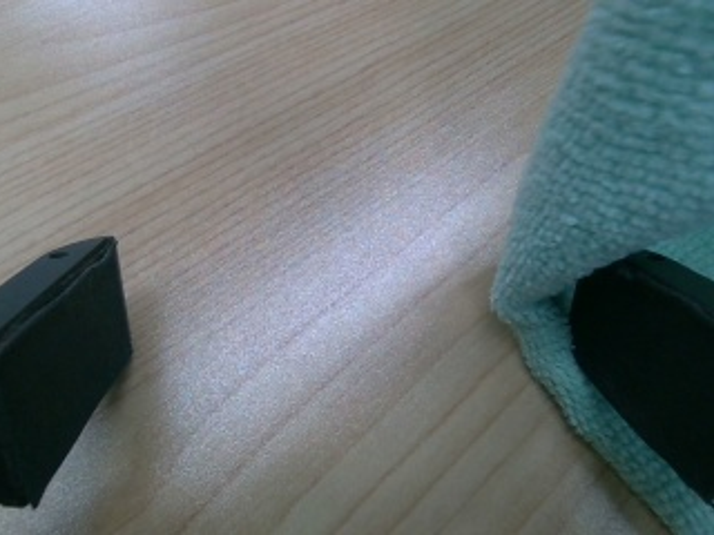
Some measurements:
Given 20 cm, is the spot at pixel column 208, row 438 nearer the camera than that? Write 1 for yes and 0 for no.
1
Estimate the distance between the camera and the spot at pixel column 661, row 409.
roughly 7.4 cm
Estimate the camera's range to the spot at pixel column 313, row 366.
roughly 9.6 cm
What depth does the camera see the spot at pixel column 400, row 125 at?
roughly 12.3 cm
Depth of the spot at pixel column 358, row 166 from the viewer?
roughly 11.7 cm
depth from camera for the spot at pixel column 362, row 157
roughly 11.8 cm
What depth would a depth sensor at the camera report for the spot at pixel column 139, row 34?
roughly 12.8 cm
